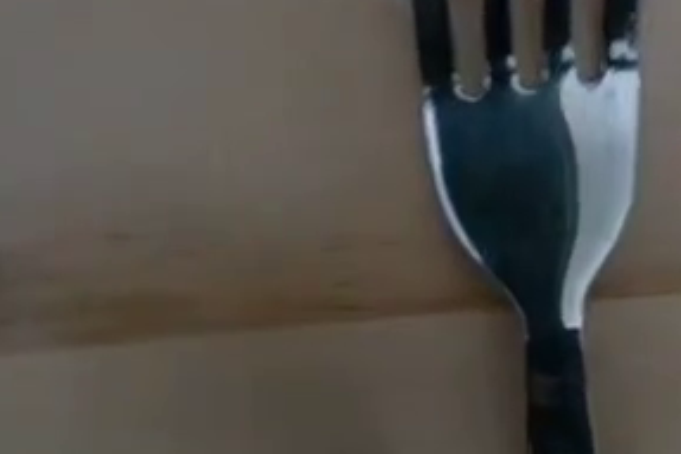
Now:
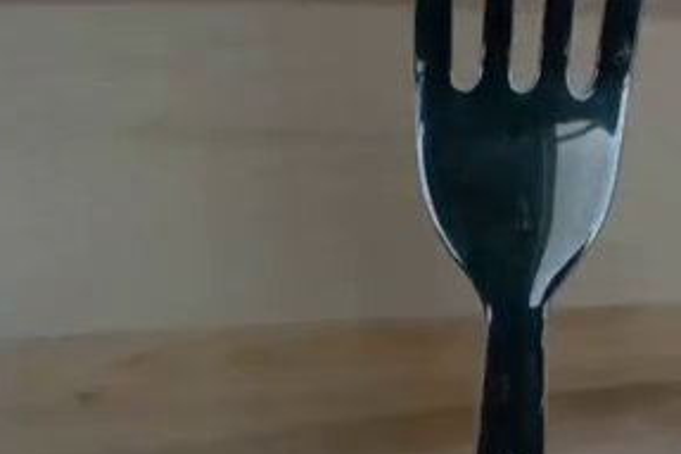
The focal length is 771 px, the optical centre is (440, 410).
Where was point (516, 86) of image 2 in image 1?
moved
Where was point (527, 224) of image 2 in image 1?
moved
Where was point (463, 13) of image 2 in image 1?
moved
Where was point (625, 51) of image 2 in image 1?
moved
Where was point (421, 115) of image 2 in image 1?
moved
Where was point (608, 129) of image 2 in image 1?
moved
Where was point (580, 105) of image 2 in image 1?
moved
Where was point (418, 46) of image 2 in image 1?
moved
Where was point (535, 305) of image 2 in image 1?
moved
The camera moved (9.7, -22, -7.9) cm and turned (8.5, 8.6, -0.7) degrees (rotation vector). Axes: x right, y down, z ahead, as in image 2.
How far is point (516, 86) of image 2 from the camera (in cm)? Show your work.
Match in image 1: it moved, so can't triangulate
Depth ≈ 8.9 cm
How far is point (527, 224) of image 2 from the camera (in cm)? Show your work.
Match in image 1: it moved, so can't triangulate
Depth ≈ 9.1 cm
